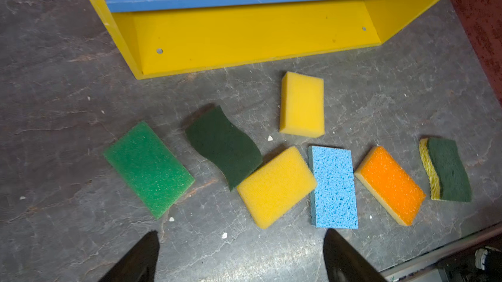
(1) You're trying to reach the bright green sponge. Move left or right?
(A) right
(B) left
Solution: (B) left
